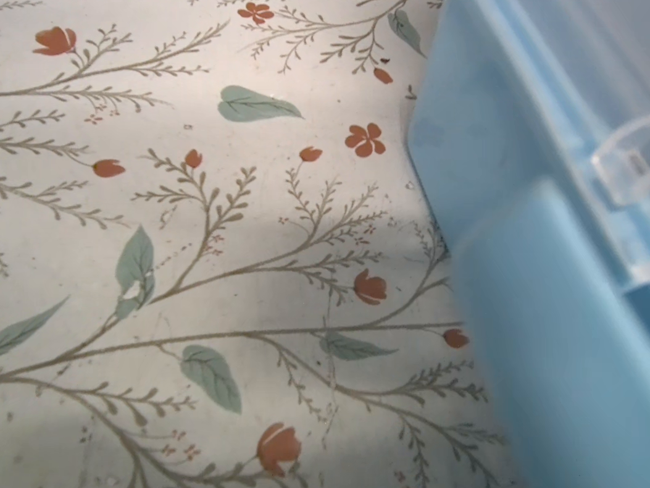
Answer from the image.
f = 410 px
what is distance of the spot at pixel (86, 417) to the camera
approx. 112 mm
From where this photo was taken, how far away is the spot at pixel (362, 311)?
approx. 131 mm
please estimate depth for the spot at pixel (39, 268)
approx. 132 mm
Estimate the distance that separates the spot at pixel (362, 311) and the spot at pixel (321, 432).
approx. 36 mm
